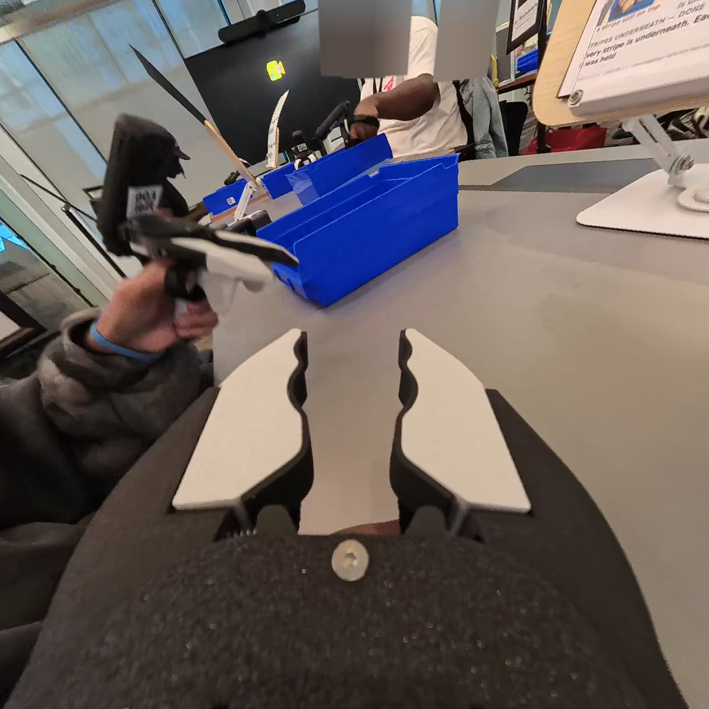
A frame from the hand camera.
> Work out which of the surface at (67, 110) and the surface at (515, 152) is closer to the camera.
the surface at (515, 152)
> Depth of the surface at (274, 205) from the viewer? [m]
1.34 m
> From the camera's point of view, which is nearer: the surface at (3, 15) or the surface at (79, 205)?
the surface at (3, 15)
